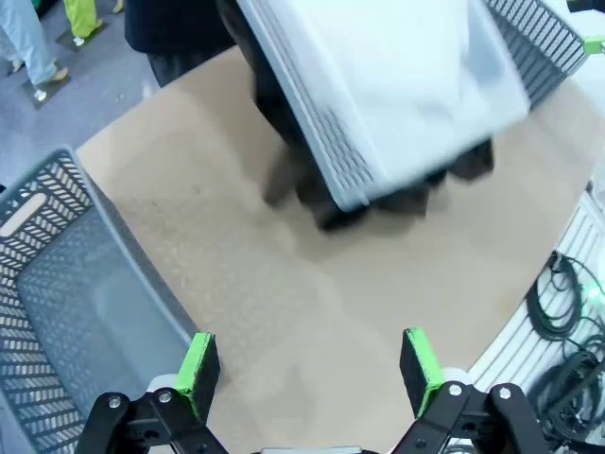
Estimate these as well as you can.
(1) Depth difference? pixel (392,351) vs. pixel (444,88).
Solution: 0.146 m.
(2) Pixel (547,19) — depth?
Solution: 0.491 m.
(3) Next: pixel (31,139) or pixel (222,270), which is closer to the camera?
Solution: Pixel (222,270).
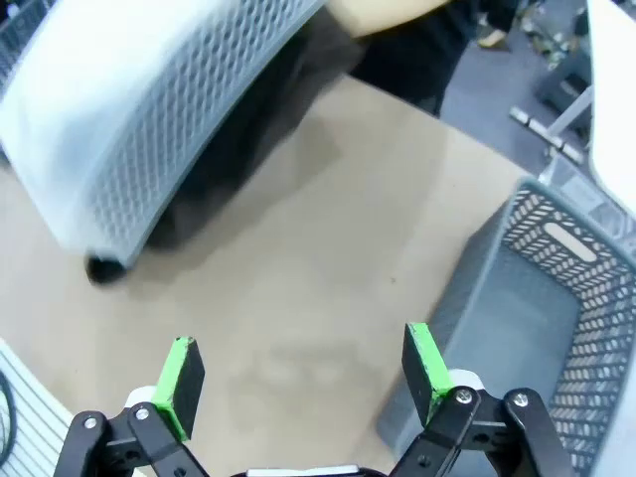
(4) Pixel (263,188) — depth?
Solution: 0.438 m.
